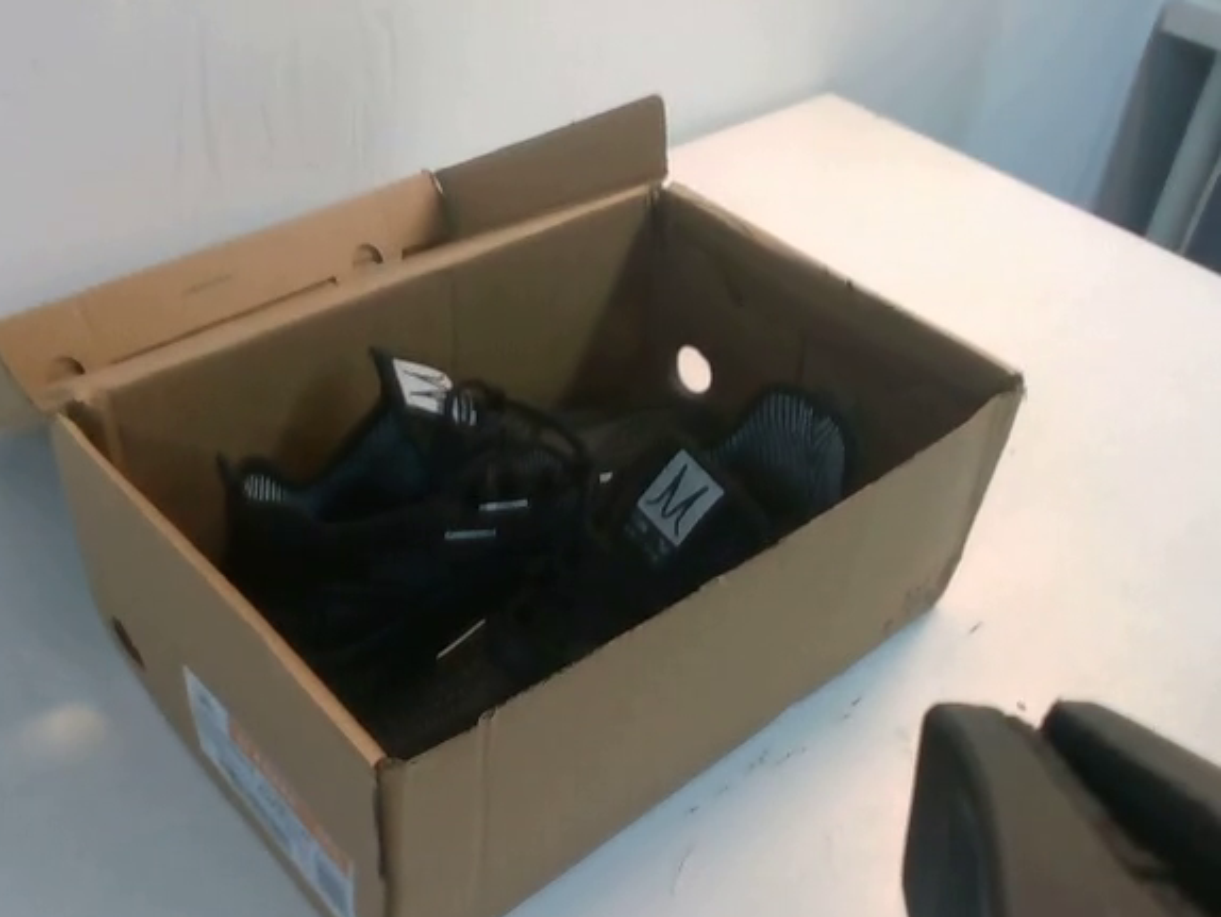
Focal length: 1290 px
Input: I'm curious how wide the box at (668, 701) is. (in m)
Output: Roughly 0.338 m.
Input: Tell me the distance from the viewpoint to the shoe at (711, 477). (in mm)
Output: I'd say 476 mm.
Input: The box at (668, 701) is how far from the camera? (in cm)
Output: Close to 45.8 cm.
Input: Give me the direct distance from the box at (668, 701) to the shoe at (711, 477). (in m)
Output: About 0.084 m, straight-line.
